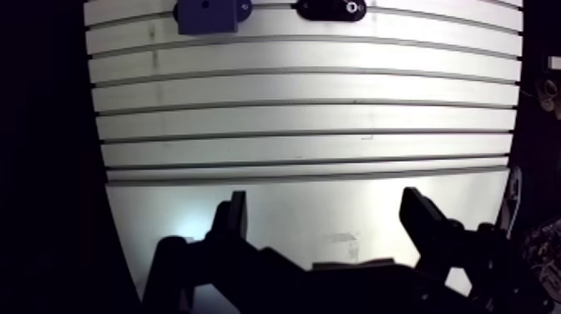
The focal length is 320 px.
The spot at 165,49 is 0.000m above the table.
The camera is 0.493m above the table.
